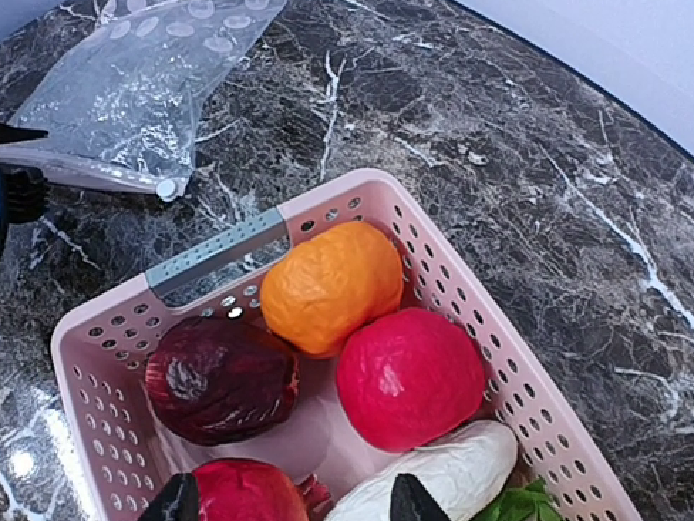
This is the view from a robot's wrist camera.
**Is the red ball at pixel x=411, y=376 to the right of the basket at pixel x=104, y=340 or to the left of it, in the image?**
Right.

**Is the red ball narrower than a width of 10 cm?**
Yes.

